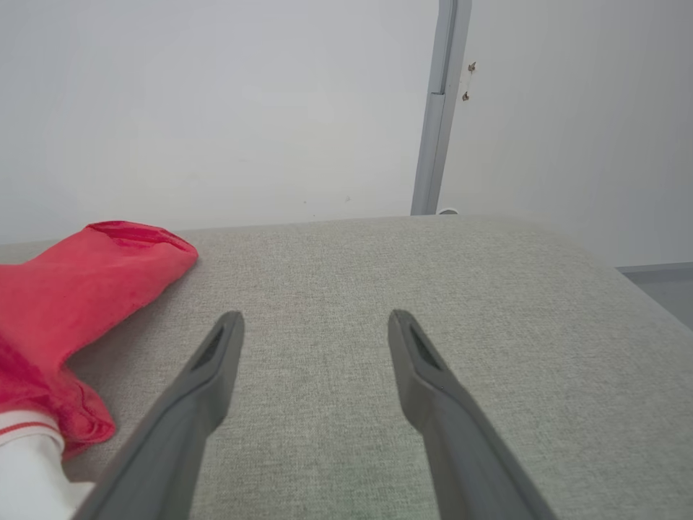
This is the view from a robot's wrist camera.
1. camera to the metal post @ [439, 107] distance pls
Approximately 558 mm
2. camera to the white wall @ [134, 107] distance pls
Approximately 403 mm
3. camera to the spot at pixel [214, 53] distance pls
Approximately 396 mm
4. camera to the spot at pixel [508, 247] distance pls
Approximately 347 mm
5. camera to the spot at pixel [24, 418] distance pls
Approximately 128 mm
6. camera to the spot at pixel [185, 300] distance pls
Approximately 254 mm
